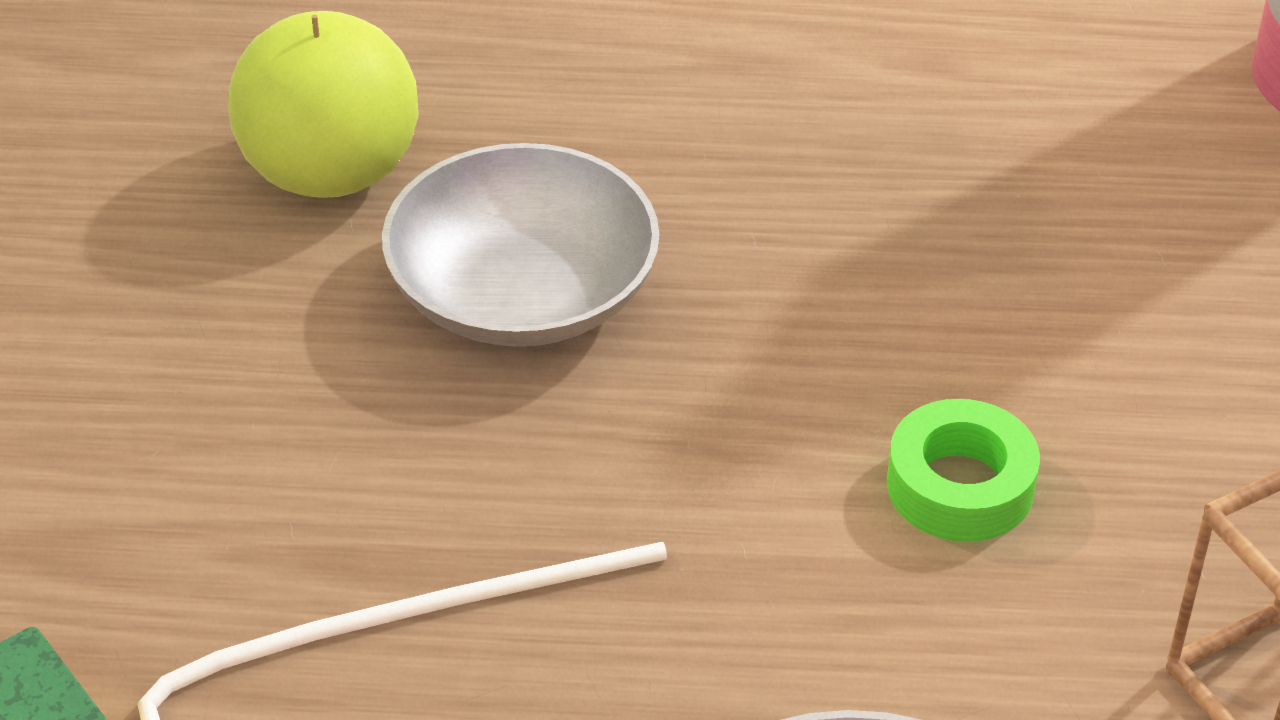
For this image, determine the depth of the surface at (691, 83). Tell me briefly.
Depth: 1165 mm.

What's the distance to the bowl at pixel (520, 243) from the camera position? Tell me briefly.
I'd estimate 1084 mm.

Find the distance between the surface at (1021, 161) and the camera. Tell me briefly.
I'd estimate 1129 mm.

The surface at (340, 78) vs the surface at (1238, 533): is the first one farther from the camera? Reply YES or NO.
YES.

Say whether the surface at (603, 306) is located less than 2100 mm from the camera that shot this. Reply YES or NO.
YES.

